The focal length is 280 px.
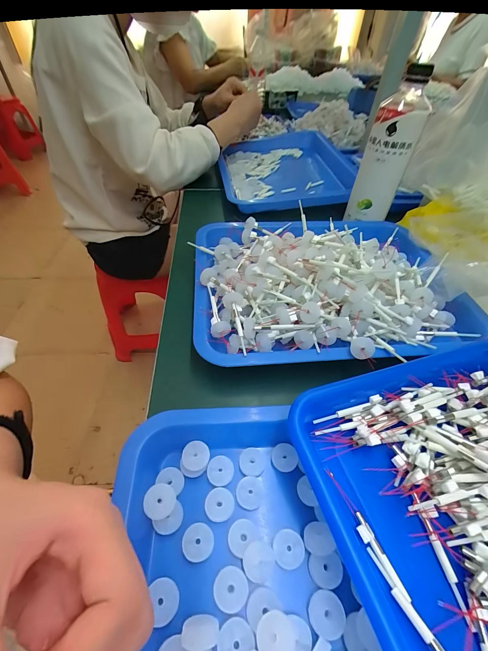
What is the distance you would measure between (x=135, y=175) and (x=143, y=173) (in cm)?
2.9

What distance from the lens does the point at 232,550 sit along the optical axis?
0.19 metres

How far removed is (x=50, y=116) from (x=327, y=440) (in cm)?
74.5

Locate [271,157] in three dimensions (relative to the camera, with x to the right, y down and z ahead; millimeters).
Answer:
(69, -415, 685)

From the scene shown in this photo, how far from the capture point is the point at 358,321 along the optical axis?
0.977 feet

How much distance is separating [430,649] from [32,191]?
2.84 metres

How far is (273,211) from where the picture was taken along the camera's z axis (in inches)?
20.54

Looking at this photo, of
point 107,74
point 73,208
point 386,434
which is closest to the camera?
point 386,434

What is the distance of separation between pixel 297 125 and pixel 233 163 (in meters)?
0.34

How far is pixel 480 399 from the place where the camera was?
0.708 feet

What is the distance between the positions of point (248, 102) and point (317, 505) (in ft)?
2.48

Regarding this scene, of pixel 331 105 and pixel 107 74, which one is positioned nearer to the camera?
pixel 107 74

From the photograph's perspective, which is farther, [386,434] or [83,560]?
[386,434]

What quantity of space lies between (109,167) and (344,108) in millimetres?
642

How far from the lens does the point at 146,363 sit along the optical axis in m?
1.20

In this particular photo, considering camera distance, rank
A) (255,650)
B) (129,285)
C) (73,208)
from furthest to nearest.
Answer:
(129,285), (73,208), (255,650)

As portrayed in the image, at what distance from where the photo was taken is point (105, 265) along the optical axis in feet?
2.73

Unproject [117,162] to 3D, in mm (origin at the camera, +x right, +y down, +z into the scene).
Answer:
(-248, -321, 544)

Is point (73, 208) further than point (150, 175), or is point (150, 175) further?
point (73, 208)

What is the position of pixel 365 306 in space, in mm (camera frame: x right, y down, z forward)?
(126, -20, 290)

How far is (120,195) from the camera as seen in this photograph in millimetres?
685

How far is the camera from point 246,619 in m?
0.17

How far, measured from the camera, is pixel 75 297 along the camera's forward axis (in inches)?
55.74
